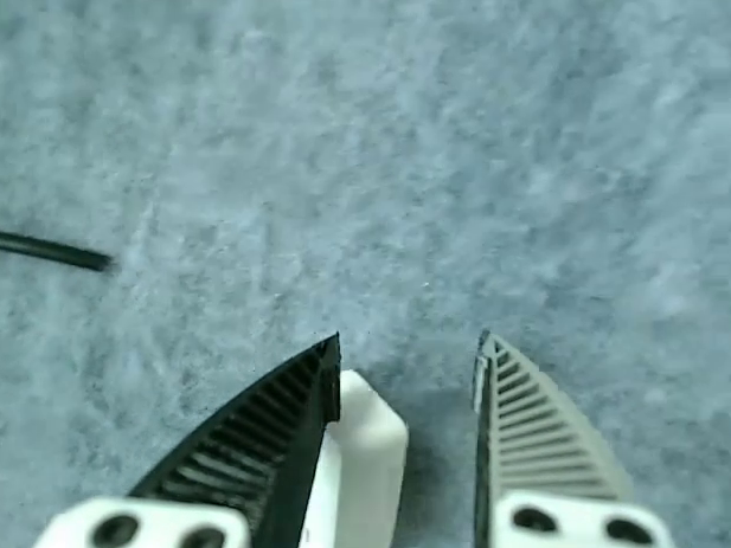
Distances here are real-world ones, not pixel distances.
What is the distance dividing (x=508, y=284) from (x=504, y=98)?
44 millimetres

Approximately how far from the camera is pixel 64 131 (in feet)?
0.467

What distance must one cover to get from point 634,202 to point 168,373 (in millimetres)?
129

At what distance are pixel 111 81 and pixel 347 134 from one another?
0.063m

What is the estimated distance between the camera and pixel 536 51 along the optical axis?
12.0 centimetres

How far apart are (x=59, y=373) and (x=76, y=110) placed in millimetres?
75

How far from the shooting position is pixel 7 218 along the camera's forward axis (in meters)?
0.150

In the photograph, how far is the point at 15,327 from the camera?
0.514ft

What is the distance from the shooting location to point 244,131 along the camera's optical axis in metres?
0.134

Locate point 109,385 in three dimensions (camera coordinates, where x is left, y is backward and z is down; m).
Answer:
(0.074, -0.156, 0.032)

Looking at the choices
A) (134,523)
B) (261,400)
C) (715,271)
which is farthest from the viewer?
(715,271)

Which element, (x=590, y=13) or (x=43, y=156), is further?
(x=43, y=156)

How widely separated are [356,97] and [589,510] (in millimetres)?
98

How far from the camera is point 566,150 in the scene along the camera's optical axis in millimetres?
123

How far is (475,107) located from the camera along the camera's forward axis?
0.124 metres

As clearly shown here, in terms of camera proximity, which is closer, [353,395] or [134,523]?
[134,523]

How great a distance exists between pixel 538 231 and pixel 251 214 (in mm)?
72

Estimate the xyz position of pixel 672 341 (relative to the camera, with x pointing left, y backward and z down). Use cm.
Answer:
(-7.5, -13.0, 1.6)

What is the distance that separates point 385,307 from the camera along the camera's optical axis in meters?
0.138

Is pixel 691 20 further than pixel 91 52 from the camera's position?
No

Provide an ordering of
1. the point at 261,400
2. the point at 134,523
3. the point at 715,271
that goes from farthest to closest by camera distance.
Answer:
the point at 715,271 > the point at 261,400 > the point at 134,523

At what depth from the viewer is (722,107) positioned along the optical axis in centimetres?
11.7

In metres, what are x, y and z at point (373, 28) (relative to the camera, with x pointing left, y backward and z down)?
(-0.002, -0.124, -0.056)
